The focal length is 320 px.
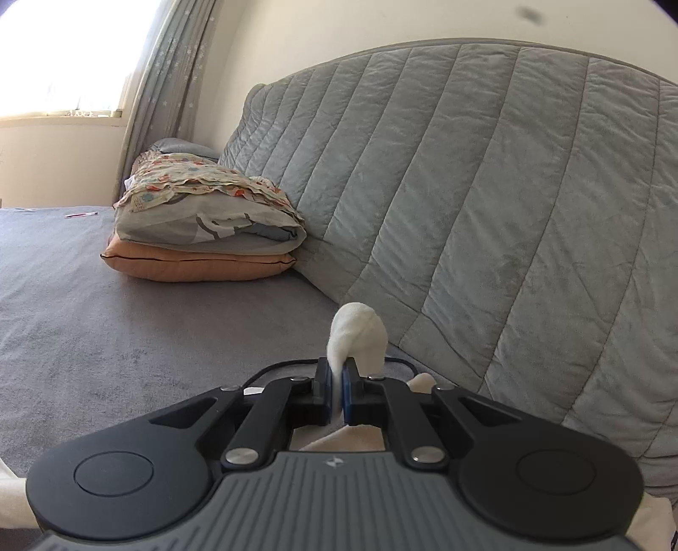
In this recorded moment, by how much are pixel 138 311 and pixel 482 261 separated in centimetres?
53.3

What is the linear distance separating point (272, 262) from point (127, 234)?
30.5 centimetres

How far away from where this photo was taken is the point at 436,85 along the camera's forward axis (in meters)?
0.514

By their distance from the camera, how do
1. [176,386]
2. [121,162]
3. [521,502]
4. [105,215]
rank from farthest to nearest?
[121,162], [105,215], [176,386], [521,502]

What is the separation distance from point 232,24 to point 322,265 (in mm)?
2352

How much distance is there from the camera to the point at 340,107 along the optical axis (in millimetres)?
724

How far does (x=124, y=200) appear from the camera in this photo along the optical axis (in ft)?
1.549

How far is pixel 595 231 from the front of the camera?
0.965ft

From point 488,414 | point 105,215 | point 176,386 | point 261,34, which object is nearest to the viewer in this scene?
point 488,414

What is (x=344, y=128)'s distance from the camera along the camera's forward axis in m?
0.692

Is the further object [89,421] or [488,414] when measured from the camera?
[89,421]

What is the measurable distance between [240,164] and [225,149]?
0.278m

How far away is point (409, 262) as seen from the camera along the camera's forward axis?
0.499 m

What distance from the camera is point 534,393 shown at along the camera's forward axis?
0.329 meters

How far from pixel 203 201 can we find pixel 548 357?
0.600 metres

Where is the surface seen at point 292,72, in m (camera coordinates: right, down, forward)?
(-0.173, -0.894, 1.081)

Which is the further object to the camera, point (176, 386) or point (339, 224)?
point (339, 224)

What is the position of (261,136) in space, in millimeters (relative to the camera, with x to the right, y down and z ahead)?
(-265, -553, 1039)

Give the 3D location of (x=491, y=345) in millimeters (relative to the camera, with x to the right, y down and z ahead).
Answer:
(213, 77, 384)

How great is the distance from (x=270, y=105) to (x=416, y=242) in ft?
2.993

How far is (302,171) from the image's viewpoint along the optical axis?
77.1 centimetres

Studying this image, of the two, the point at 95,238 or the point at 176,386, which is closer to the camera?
the point at 176,386

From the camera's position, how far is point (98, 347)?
33.2 cm
